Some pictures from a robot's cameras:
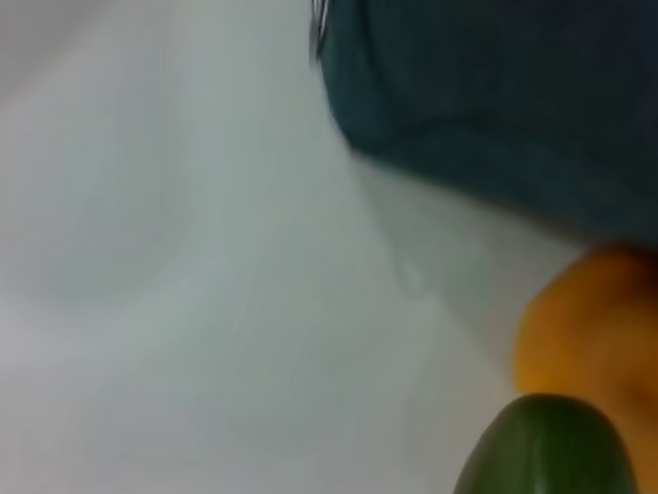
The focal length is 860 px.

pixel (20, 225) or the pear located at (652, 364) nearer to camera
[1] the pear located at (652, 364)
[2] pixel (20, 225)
1
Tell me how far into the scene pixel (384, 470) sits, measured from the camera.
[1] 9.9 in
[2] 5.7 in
1
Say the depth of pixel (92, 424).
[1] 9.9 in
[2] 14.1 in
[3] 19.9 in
1
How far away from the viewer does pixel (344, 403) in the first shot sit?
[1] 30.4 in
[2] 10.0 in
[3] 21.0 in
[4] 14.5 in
2
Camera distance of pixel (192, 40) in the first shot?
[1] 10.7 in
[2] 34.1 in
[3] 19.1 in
1
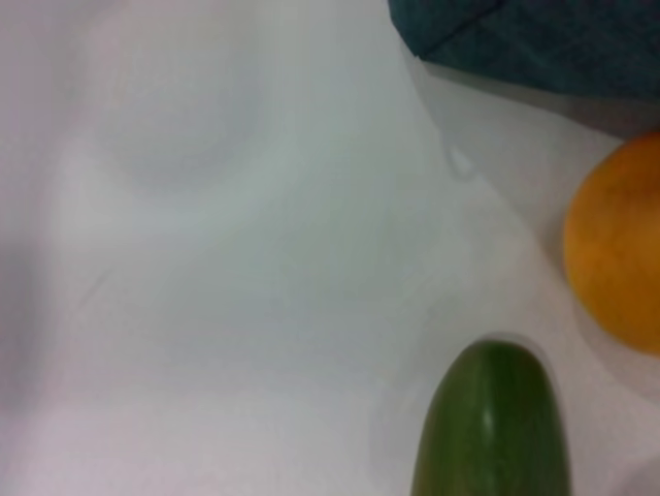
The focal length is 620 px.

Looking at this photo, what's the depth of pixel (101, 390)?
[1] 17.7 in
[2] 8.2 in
2
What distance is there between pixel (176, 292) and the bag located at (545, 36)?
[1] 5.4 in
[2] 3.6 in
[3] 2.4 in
1
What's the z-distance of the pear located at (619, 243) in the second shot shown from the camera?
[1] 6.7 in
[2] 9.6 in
1
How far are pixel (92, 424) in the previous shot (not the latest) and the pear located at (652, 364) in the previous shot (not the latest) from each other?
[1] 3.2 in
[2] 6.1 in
2
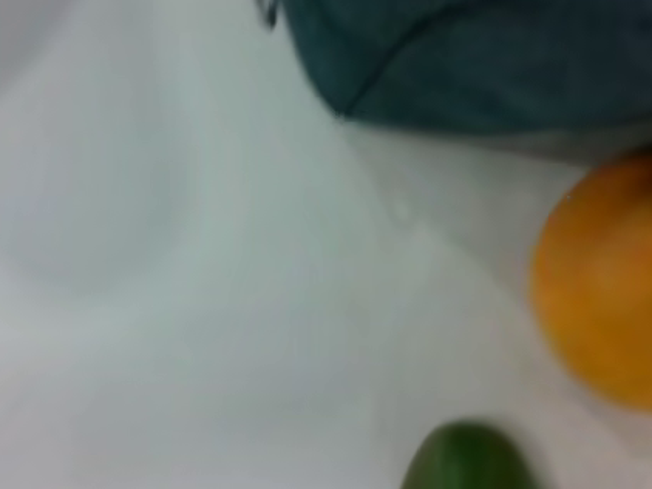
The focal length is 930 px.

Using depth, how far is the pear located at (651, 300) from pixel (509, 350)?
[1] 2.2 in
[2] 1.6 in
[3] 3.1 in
1
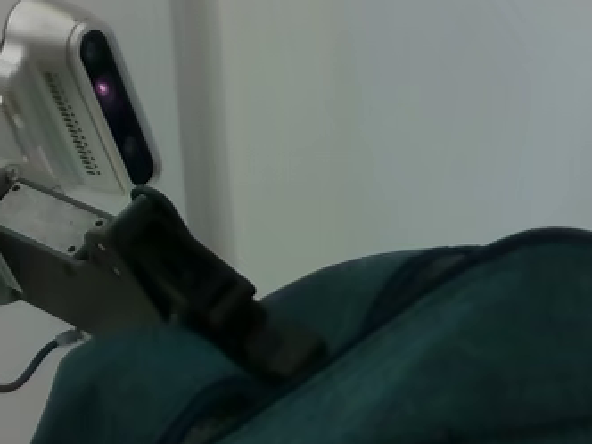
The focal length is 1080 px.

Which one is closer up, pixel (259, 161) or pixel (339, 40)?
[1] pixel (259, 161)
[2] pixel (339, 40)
2
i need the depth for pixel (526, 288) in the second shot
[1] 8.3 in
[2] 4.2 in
1
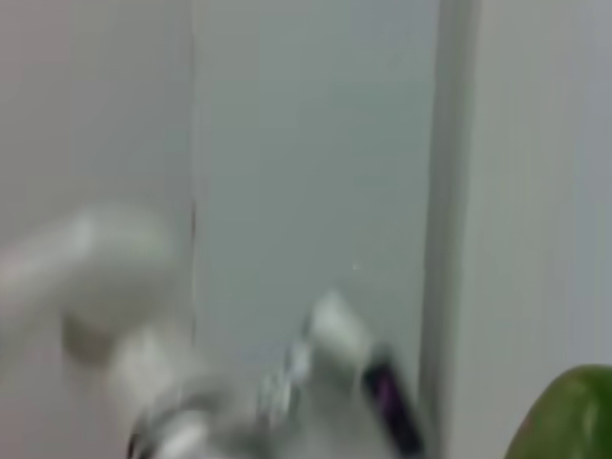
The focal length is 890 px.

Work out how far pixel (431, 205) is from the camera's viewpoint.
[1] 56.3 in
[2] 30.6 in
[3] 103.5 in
1
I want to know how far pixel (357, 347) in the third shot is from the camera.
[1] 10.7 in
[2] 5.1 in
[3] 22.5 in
1
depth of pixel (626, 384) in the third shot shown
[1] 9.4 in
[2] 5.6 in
1
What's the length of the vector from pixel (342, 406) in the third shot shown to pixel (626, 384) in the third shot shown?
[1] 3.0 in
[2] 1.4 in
1
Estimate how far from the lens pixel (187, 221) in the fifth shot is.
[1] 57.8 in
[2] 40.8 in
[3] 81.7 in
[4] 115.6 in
1
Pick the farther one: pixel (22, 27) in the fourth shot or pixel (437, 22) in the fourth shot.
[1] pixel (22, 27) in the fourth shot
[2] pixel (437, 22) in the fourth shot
2
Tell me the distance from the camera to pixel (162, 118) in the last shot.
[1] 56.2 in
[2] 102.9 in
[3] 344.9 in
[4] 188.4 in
1
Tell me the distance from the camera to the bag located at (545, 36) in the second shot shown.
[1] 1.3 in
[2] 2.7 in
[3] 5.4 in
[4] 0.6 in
3
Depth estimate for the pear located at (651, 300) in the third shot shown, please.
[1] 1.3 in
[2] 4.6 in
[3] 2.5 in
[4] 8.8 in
4
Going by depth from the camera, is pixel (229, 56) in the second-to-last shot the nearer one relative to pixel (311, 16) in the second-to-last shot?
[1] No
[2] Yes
1
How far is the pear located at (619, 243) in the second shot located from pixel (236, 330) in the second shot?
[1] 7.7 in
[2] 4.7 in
2
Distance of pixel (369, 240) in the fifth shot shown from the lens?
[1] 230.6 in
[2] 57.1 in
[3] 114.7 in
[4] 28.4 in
2
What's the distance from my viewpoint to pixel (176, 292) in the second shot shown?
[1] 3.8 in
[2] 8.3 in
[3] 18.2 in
2
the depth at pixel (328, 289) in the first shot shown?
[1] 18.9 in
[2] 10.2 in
2
